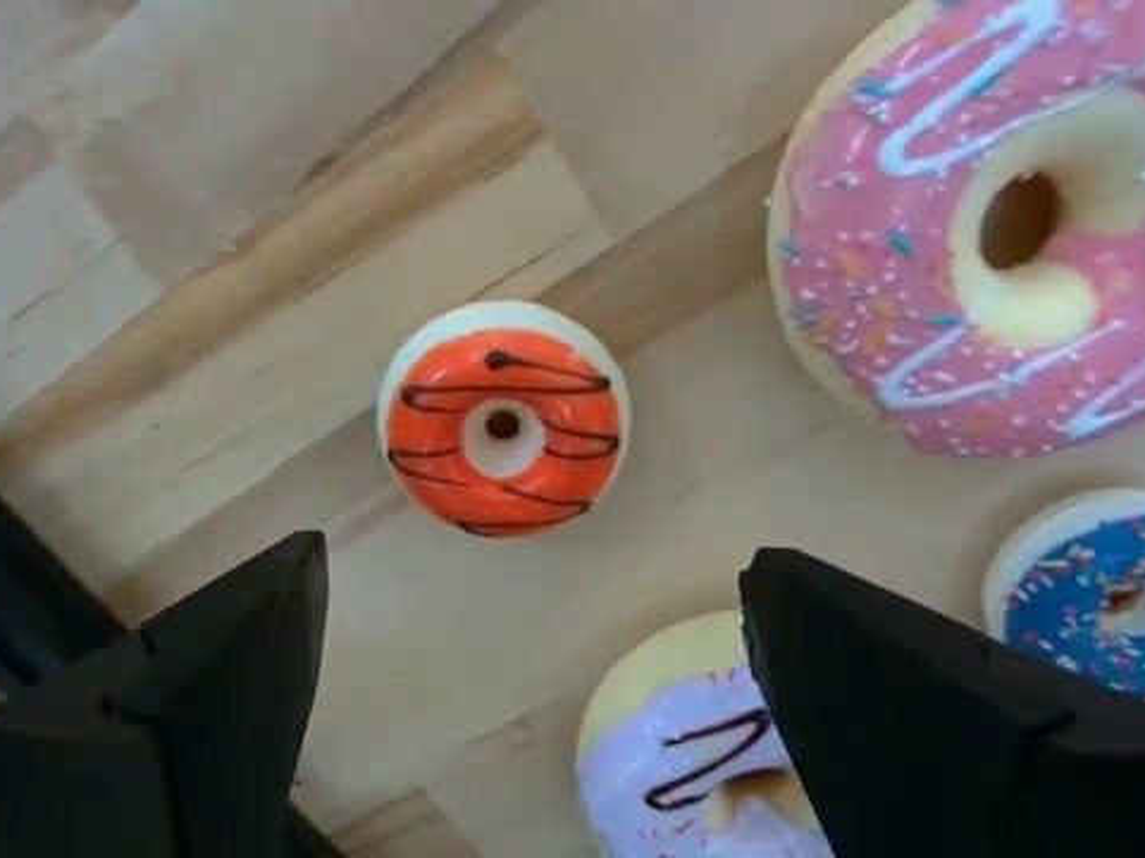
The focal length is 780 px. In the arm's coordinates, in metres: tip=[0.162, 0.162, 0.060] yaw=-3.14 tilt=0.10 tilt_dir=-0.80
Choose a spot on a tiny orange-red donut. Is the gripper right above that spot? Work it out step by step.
Tiny orange-red donut: pixel (502, 430)
Going straight down, the gripper lands at: (539, 475)
Offset right in the image ≈ -0.008 m
Offset up in the image ≈ 0.007 m
Image right, in the arm's axes = (cos(yaw), sin(yaw)) = (cos(-3.14), sin(-3.14)) = (-1.000, -0.002)
Image up, in the arm's axes = (-sin(yaw), cos(yaw)) = (0.002, -1.000)
Move = offset right × image right + offset up × image up = -0.008 × (-1.000, -0.002) + 0.007 × (0.002, -1.000) = (0.008, -0.007) m
Goal = tip + move = (0.162, 0.162) + (0.008, -0.007) = (0.170, 0.155) m
Length of the move = √(0.008² + (-0.007)²) = 0.011 m
Lined up (within 0.02 m)? 0.011 < 0.02, so yes
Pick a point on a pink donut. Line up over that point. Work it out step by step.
Pink donut: pixel (1003, 227)
Going straight down, the gripper lands at: (539, 475)
Offset right in the image ≈ 0.083 m
Offset up in the image ≈ 0.047 m
Image right, in the arm's axes = (cos(yaw), sin(yaw)) = (cos(-3.14), sin(-3.14)) = (-1.000, -0.002)
Image up, in the arm's axes = (-sin(yaw), cos(yaw)) = (0.002, -1.000)
Move = offset right × image right + offset up × image up = 0.083 × (-1.000, -0.002) + 0.047 × (0.002, -1.000) = (-0.083, -0.047) m
Goal = tip + move = (0.162, 0.162) + (-0.083, -0.047) = (0.079, 0.115) m
Length of the move = √((-0.083)² + (-0.047)²) = 0.095 m
Lined up to begin with (within 0.02 m)? 0.095 ≥ 0.02, so no
